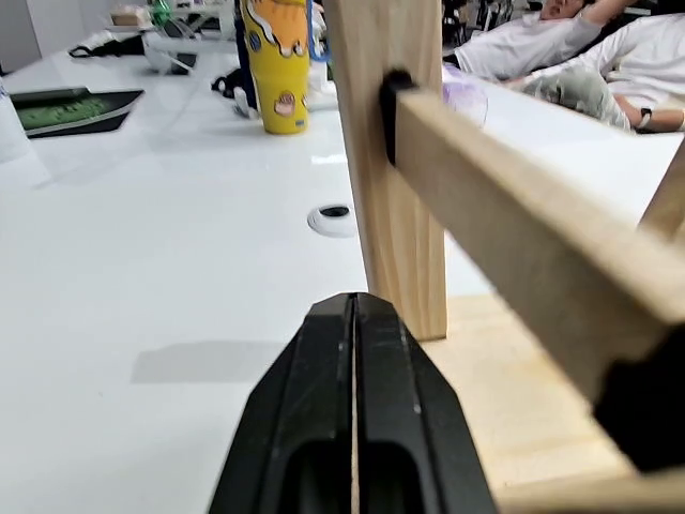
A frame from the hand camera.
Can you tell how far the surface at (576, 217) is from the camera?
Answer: 6.1 centimetres
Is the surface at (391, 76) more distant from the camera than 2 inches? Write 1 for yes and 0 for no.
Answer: 1
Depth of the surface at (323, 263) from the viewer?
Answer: 25.5 centimetres
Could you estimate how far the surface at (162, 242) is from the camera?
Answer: 27.2 centimetres
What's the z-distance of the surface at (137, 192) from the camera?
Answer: 33.8 centimetres
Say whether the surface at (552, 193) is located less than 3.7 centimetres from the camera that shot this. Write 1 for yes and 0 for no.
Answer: 0
